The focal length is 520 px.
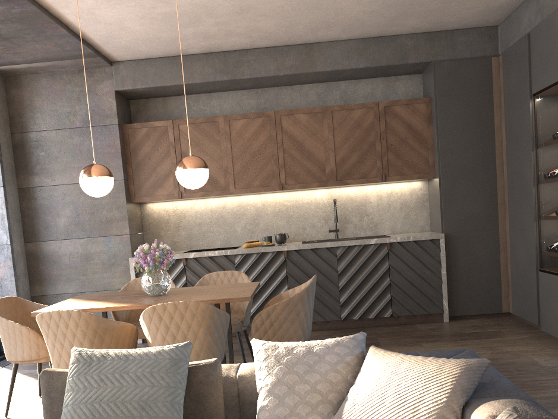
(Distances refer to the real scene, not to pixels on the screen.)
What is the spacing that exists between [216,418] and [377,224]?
4.33m

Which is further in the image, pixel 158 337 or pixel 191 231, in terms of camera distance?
pixel 191 231

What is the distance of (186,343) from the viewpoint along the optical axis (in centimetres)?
217

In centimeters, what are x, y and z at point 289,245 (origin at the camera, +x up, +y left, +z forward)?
(-39, -11, 562)

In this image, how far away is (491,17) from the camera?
17.7 feet

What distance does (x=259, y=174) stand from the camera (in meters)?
5.88

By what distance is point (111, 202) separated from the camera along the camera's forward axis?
229 inches

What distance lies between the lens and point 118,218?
580 centimetres

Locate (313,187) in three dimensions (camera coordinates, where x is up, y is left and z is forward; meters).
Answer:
(0.24, -0.38, 5.85)

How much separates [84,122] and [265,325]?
354 cm

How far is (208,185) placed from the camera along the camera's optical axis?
5904 millimetres

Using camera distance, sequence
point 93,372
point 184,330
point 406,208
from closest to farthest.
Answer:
point 93,372
point 184,330
point 406,208

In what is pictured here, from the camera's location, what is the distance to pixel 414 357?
1985 mm

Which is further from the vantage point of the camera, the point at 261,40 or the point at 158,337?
the point at 261,40

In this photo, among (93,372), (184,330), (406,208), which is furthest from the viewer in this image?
(406,208)

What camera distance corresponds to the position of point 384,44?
5.69 metres

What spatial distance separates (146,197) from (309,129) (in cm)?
196

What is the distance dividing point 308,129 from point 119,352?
4.12m

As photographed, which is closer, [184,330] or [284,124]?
[184,330]

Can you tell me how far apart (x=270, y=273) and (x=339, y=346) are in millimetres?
3475

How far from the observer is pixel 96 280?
5.81m

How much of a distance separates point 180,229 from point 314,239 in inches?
62.5

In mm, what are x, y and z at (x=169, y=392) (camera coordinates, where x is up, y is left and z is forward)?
(-717, 433, 2006)
